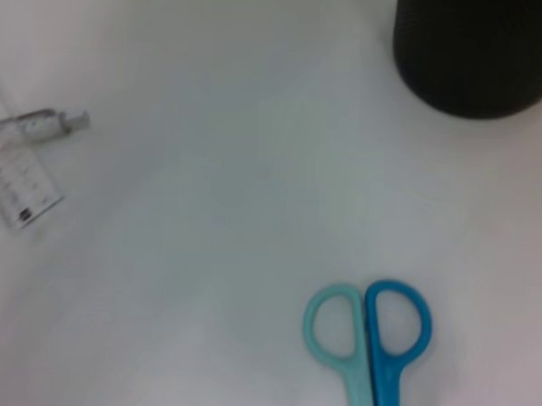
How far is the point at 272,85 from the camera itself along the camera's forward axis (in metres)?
0.27

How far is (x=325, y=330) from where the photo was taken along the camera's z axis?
9.23 inches

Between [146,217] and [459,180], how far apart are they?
14.4 centimetres

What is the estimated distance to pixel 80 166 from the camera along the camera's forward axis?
0.892 ft

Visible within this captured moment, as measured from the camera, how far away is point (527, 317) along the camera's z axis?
0.736ft

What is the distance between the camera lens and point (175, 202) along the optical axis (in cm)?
25.9

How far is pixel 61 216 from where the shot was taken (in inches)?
10.49

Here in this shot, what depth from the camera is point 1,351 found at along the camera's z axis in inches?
9.98

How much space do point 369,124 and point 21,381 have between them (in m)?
0.20

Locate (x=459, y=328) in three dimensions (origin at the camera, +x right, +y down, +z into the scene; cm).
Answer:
(7.7, 5.2, 22.7)

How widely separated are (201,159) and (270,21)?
3.11 inches

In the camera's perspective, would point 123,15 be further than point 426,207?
Yes

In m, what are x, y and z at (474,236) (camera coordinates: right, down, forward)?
(0.087, 0.015, 0.235)

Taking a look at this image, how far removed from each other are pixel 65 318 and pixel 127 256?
0.04 m

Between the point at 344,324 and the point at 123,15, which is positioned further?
the point at 123,15

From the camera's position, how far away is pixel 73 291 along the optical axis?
0.839 ft

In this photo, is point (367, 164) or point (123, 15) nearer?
point (367, 164)
